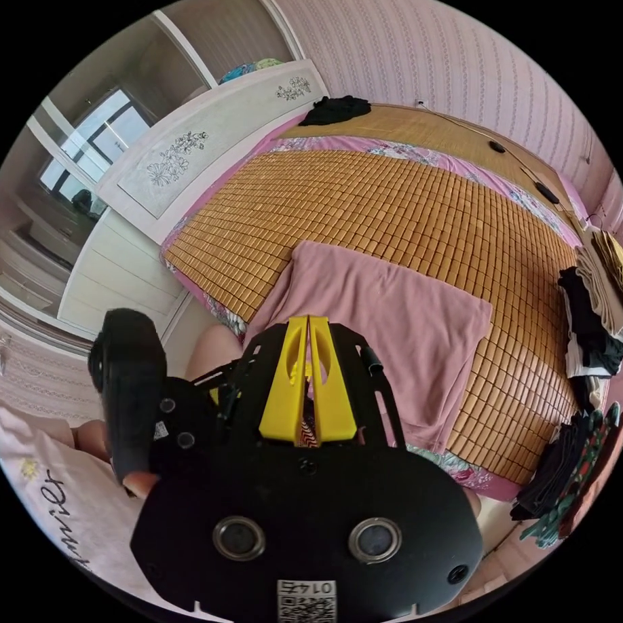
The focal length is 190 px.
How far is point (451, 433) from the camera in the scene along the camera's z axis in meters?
0.240

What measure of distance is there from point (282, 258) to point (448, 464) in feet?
1.902

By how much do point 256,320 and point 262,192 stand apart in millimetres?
523

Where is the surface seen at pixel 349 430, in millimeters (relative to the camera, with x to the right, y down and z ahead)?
(13, 41, 57)

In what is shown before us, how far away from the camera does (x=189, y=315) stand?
113.8 cm

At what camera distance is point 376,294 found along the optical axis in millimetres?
338

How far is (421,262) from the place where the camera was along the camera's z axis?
37.4cm

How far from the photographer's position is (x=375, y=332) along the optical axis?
322 millimetres

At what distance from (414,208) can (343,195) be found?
0.684 ft

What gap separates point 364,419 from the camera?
0.196 ft

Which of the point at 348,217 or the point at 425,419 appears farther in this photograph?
the point at 348,217

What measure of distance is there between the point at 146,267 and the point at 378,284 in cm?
124.3

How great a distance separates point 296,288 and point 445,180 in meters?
0.593

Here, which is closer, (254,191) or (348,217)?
(348,217)

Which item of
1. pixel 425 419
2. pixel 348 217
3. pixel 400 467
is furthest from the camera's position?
pixel 348 217

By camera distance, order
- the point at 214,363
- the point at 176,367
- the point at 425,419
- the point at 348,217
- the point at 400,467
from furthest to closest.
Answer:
the point at 176,367 > the point at 348,217 > the point at 214,363 > the point at 425,419 > the point at 400,467

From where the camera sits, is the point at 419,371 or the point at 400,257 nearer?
the point at 419,371

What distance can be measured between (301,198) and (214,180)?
68.0cm

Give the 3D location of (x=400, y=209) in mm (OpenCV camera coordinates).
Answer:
(239, -275, 438)

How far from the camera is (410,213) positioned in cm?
42.4

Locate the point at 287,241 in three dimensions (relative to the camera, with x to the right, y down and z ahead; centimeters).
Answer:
(-6.4, -18.8, 48.7)

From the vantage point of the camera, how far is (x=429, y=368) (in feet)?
0.880

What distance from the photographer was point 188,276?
1.879ft
